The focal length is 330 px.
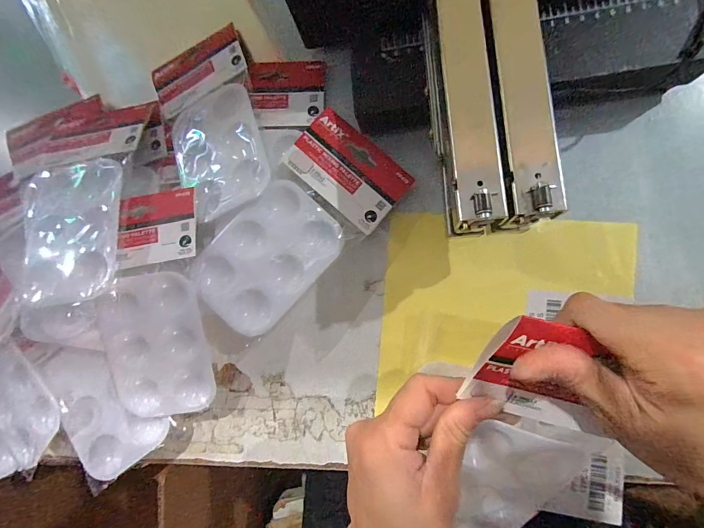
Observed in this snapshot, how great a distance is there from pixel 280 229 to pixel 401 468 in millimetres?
195

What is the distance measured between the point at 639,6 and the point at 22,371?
57.7cm

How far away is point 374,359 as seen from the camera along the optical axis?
0.298 m

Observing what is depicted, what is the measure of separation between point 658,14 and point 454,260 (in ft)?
0.718

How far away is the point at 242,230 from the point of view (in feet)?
0.913

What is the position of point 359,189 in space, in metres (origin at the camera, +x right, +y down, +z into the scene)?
(0.006, -0.064, 0.282)

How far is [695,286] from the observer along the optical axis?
26.1 cm

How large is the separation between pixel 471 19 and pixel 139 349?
0.343 meters

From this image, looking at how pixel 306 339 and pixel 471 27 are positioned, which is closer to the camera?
pixel 471 27

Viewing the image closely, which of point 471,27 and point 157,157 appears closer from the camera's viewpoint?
point 471,27

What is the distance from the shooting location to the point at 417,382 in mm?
181

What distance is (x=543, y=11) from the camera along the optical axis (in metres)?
0.243

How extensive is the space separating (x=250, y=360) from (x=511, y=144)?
277 mm

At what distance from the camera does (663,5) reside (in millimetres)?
229

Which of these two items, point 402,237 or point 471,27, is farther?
point 402,237

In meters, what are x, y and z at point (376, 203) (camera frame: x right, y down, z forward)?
(0.021, -0.051, 0.282)

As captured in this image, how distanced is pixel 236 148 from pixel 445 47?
18.3cm

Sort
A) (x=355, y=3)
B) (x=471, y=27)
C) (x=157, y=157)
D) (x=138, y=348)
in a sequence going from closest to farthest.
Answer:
(x=471, y=27) < (x=355, y=3) < (x=138, y=348) < (x=157, y=157)

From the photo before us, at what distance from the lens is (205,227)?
0.908 ft

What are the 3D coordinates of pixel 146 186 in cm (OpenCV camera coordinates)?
(-18.6, -7.0, 29.8)

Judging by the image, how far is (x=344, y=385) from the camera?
0.301m

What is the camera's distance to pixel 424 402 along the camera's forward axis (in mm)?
177

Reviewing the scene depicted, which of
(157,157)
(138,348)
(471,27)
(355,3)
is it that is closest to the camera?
(471,27)
